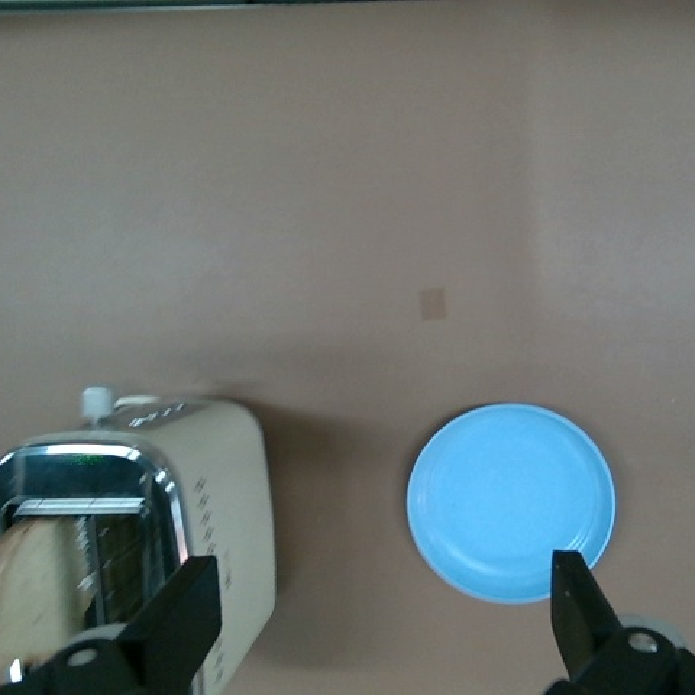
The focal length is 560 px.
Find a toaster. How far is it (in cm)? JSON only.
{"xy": [161, 484], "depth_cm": 39.5}
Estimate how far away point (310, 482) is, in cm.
57.6
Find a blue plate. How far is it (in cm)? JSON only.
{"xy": [511, 484], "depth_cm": 55.1}
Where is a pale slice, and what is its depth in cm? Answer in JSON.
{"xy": [25, 616], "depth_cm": 38.6}
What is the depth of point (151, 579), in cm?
40.6
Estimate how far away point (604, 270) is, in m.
0.529
